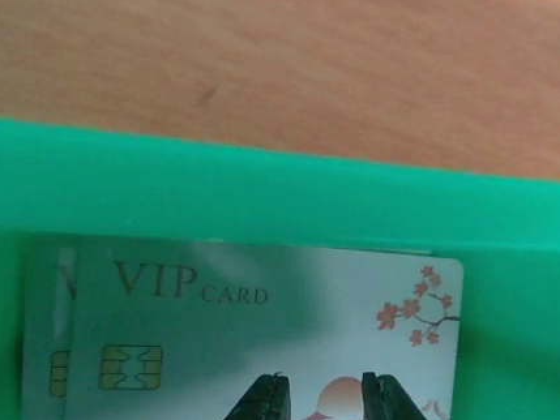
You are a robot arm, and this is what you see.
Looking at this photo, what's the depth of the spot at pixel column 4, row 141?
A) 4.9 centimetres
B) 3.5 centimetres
A
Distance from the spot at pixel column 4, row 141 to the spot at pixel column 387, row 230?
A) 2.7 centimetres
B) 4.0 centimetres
B
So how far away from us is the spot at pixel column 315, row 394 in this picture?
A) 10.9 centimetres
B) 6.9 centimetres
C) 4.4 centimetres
A
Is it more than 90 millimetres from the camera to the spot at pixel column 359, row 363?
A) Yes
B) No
A
